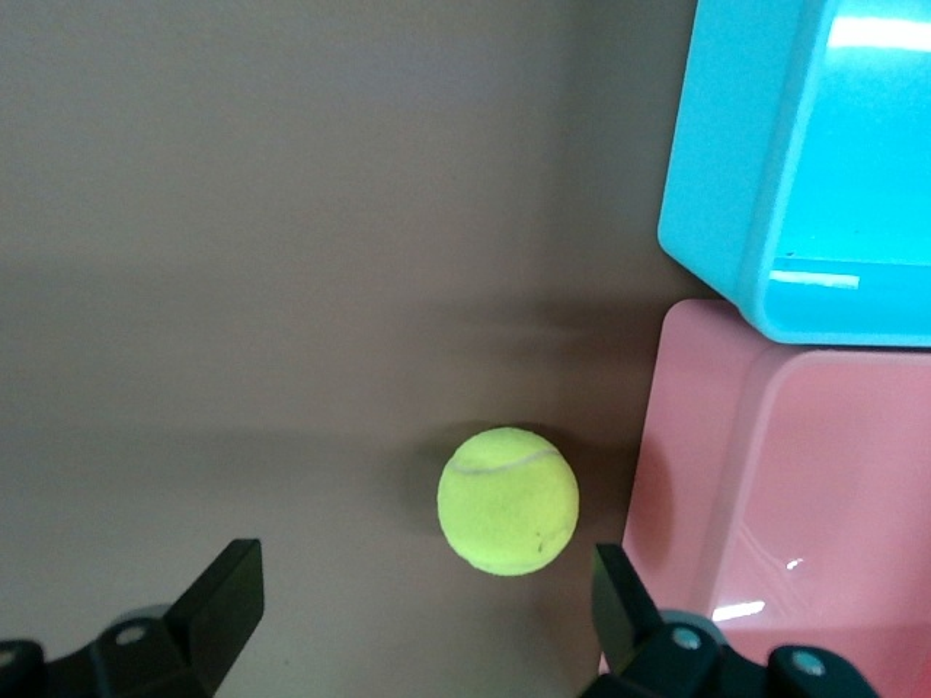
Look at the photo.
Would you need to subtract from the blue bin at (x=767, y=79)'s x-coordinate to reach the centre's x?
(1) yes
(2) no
(1)
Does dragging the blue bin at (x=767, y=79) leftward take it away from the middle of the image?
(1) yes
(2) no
(2)
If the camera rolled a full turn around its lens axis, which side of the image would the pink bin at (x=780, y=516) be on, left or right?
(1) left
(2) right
(2)
